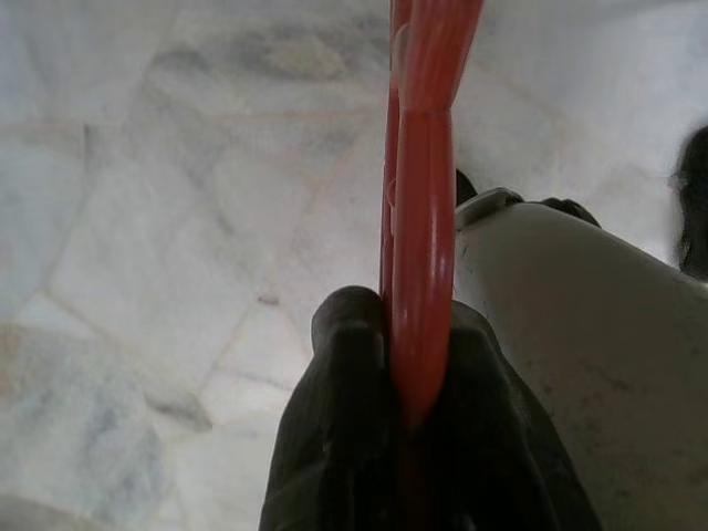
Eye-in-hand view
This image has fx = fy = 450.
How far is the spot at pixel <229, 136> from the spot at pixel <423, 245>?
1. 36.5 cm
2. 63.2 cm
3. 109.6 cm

2

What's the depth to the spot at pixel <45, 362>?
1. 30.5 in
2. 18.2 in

1

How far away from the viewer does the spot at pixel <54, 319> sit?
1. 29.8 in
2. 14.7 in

1

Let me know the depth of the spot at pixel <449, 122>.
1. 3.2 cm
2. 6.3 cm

2

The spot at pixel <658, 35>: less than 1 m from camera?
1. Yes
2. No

1

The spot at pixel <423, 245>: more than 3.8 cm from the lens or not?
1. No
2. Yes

2

